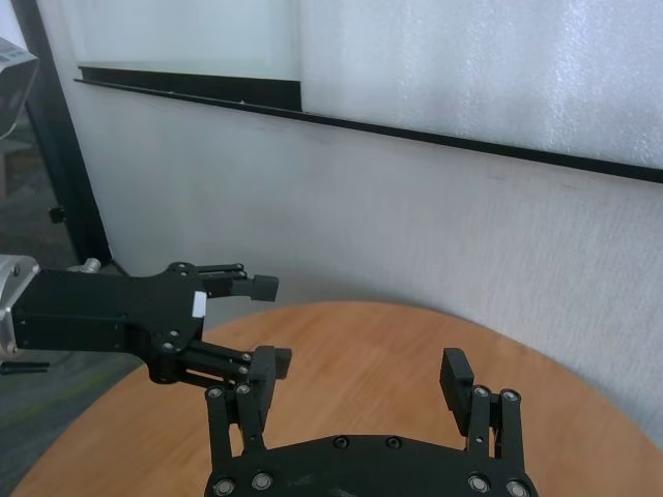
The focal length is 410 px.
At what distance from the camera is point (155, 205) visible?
1.43m

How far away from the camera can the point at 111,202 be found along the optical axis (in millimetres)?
1924

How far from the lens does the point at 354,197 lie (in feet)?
2.17

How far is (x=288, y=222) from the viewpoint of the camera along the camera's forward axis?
827 mm

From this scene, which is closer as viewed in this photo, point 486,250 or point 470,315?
point 486,250

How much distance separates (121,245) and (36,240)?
1.776 ft

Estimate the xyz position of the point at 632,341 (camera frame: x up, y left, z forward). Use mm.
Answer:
(-95, -315, 423)

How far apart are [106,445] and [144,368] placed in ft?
0.36

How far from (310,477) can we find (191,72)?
1017 millimetres

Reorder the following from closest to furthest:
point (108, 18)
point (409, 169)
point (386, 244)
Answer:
1. point (409, 169)
2. point (386, 244)
3. point (108, 18)

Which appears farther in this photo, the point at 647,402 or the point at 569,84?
the point at 647,402

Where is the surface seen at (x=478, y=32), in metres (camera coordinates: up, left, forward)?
(0.223, -0.150, 0.414)

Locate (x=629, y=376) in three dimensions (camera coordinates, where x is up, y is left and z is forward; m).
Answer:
(-0.136, -0.322, 0.437)

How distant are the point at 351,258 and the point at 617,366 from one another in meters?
0.41

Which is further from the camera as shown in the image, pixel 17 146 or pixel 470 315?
pixel 17 146

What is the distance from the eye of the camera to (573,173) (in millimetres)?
411

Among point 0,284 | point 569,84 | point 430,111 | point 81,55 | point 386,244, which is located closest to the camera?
point 0,284

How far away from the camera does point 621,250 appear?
403 mm

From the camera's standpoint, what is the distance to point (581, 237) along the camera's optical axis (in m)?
0.43

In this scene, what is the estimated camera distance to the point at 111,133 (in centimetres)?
155.1

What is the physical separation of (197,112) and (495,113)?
75.5 centimetres

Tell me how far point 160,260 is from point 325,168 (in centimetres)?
116.0

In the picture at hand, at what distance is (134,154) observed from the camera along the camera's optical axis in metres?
1.44
